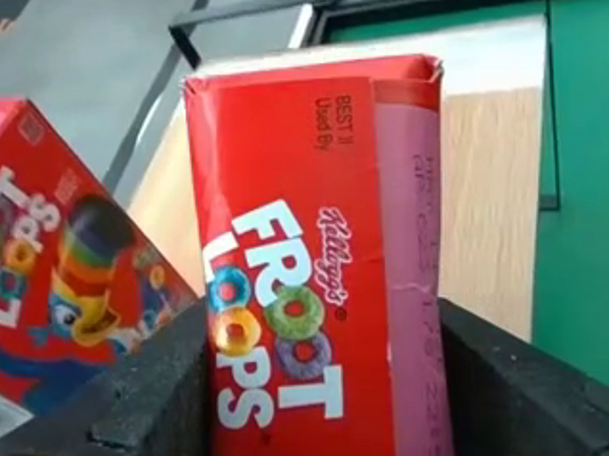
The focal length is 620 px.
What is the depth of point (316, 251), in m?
0.082
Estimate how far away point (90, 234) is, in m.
0.205
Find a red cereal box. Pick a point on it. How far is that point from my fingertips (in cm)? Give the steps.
Where the fingertips would meet: at (325, 323), depth ~ 11.0 cm
Red cereal box: at (309, 248), depth ~ 8.2 cm
Ahead = object depth - fingertip depth = 8.2 - 11.0 = -2.8 cm
Right of the fingertips ~ -0.5 cm
Down from the fingertips ~ -1.5 cm
Straight-line distance = sqrt(ahead**2 + right**2 + down**2) = sqrt((-2.8)**2 + (-0.5)**2 + (-1.5)**2) = 3.2 cm
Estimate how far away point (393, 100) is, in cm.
8.3
